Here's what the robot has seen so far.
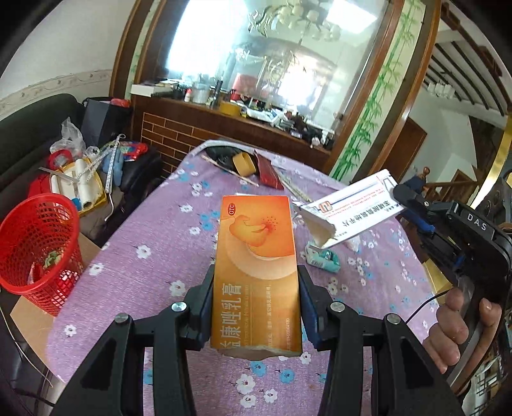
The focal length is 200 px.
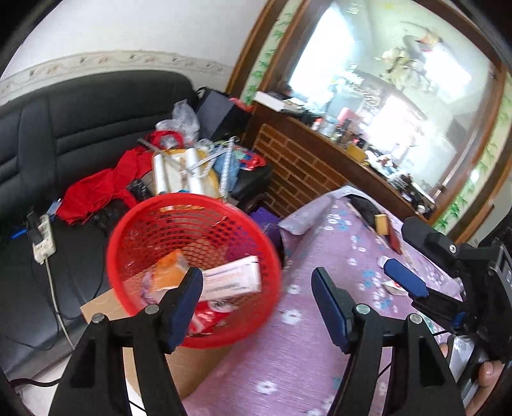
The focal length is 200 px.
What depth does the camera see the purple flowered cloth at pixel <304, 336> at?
Approximately 21 cm.
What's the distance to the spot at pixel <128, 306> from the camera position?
The spot at pixel <128, 306> sits about 14 cm away.
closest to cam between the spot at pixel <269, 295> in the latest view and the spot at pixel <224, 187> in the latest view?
That's the spot at pixel <269, 295> in the latest view.
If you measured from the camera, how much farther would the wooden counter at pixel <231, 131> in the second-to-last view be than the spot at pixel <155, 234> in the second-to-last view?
The wooden counter at pixel <231, 131> in the second-to-last view is 58 cm farther back.
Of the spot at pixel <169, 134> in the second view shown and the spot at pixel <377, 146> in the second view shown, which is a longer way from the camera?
The spot at pixel <377, 146> in the second view shown is further away.
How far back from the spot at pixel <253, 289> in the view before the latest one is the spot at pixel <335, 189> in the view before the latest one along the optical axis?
My estimate is 67 cm.
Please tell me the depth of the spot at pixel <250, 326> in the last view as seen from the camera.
About 17 cm from the camera.
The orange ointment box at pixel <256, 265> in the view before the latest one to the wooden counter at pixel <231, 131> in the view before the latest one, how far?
About 90 cm.
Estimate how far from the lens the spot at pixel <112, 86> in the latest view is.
Approximately 54 cm.
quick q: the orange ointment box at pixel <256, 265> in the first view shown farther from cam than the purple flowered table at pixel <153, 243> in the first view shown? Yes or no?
no
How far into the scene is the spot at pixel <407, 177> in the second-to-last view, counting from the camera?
357 cm from the camera.
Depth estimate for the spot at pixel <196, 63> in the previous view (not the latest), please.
The depth is 86 cm.
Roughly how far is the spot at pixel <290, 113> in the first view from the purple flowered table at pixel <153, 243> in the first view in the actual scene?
Somewhere around 94 cm.
